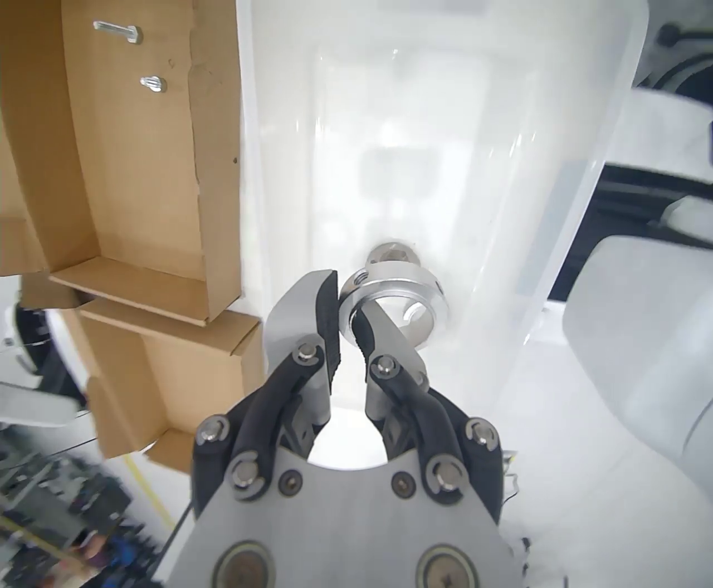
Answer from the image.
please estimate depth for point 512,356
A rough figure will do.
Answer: The camera is 30 cm from point 512,356.
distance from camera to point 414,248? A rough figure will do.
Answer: Depth: 26 cm.
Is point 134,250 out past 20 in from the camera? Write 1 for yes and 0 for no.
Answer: 0
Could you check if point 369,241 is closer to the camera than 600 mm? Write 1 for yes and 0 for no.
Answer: 1
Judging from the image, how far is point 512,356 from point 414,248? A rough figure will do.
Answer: Around 17 cm, point to point.
